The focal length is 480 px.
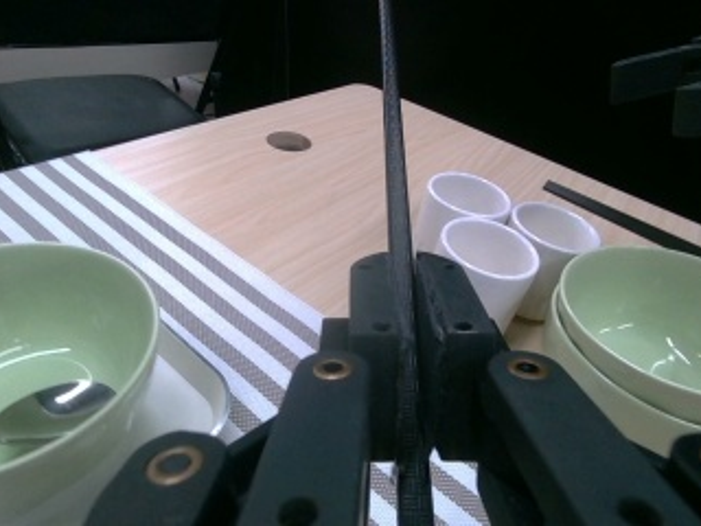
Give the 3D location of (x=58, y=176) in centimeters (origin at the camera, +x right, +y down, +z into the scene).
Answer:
(-24.4, -7.2, 39.7)

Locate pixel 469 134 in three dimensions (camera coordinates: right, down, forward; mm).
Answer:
(158, -170, 625)

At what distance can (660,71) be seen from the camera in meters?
0.276

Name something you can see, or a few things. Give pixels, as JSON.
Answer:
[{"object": "thin black chopstick", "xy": [395, 165]}]

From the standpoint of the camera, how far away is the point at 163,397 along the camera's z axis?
25.2 centimetres

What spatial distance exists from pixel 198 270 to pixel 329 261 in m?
0.097

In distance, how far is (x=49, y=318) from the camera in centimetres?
24.1

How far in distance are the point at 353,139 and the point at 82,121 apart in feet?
2.226

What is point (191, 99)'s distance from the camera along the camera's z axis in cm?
200.6

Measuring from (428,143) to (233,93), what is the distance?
114.1 cm

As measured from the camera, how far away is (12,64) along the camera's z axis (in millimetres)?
1382

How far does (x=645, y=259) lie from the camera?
0.295 m

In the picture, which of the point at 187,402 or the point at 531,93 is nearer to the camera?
the point at 187,402

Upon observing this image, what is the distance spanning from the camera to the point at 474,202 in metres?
0.372

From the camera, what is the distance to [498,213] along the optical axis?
33.1 centimetres

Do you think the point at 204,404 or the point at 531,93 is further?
the point at 531,93

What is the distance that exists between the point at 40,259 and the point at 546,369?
24.2 cm

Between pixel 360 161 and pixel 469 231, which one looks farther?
pixel 360 161
